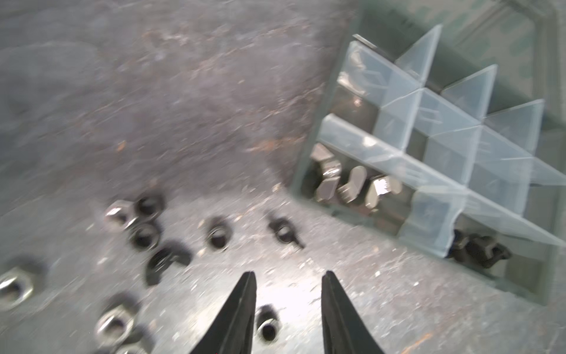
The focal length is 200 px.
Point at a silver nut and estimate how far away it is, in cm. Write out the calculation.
Location: (115, 325)
Opposite edges: (103, 314), (127, 337)
Size in the image = √((127 − 103)² + (337 − 314)²) = 33 px
Real size ≈ 2.6 cm
Distance = focal length × real size / size in the image = 200 × 2.6 / 33 = 15.8 cm
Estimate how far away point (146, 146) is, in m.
0.176
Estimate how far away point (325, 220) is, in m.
0.208
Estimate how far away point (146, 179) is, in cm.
17.4
